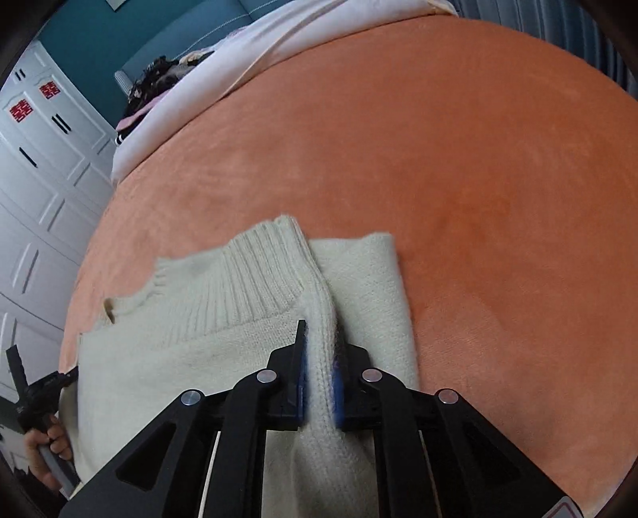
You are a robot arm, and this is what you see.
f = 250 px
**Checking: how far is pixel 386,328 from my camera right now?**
11.2 centimetres.

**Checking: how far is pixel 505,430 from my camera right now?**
7.2 centimetres.

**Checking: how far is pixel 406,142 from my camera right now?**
18.4 centimetres.

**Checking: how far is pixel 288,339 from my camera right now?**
12.8 centimetres.

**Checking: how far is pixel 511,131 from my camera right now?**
14.7 centimetres.

